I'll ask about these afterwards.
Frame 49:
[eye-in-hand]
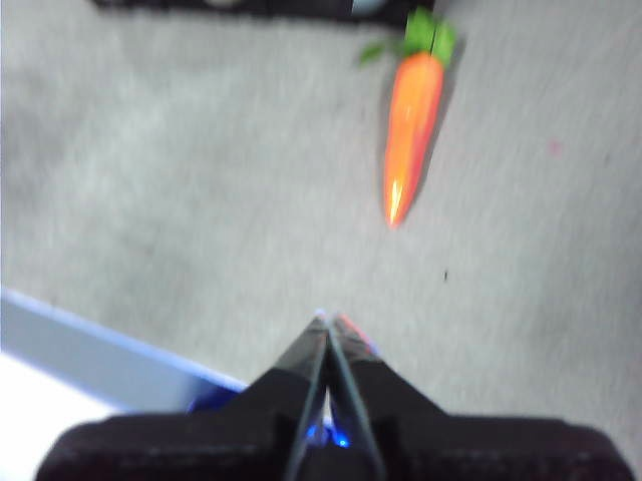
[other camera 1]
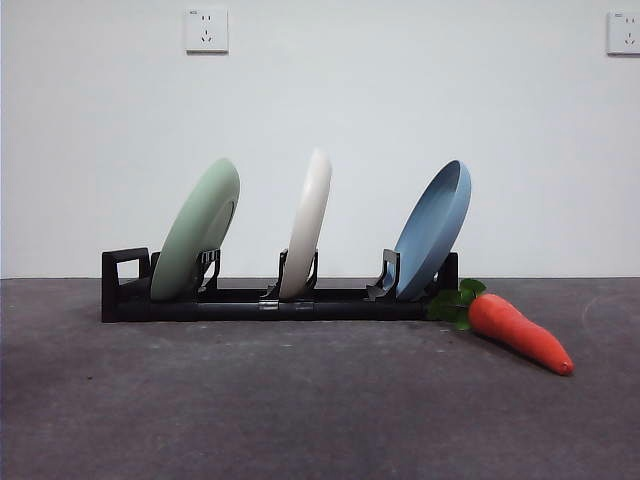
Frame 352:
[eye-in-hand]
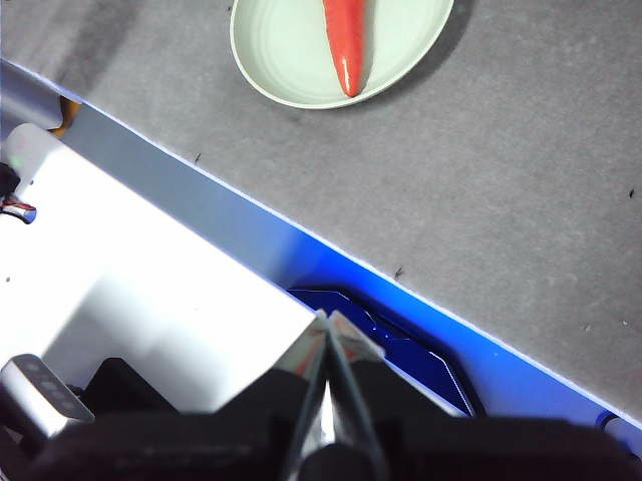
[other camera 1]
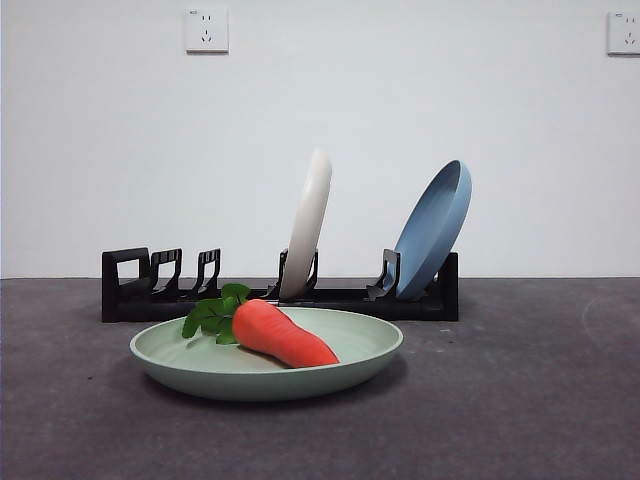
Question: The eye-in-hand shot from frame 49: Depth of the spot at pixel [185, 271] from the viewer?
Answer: The depth is 39.1 cm.

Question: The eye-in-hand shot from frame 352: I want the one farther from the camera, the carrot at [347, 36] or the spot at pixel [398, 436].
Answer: That's the carrot at [347, 36].

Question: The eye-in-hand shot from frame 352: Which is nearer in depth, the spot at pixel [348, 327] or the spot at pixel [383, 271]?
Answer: The spot at pixel [348, 327] is closer.

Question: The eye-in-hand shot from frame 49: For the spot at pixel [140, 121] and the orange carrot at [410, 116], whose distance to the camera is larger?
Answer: The spot at pixel [140, 121].

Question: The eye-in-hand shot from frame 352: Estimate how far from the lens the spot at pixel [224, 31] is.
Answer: That's 44.2 cm.

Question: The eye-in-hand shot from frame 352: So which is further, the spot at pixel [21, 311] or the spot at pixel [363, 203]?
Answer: Looks like the spot at pixel [21, 311].

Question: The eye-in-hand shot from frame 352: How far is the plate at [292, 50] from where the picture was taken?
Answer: The plate at [292, 50] sits about 40.9 cm away.

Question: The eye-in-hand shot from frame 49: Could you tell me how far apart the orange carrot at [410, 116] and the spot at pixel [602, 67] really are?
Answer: 16.1 cm or so.

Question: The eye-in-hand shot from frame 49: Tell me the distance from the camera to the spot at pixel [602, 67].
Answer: About 36.3 cm.

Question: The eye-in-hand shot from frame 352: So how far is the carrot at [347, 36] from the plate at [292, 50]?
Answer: Around 6.8 cm, point to point.

